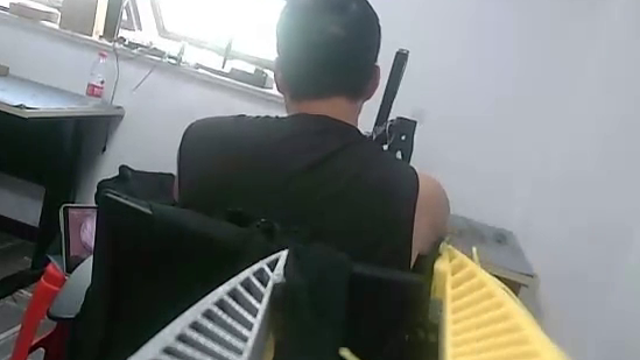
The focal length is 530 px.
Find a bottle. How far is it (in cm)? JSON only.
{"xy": [100, 73], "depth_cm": 264.6}
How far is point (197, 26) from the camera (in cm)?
259.7
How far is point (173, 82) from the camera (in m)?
2.63
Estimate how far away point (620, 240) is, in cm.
163.4
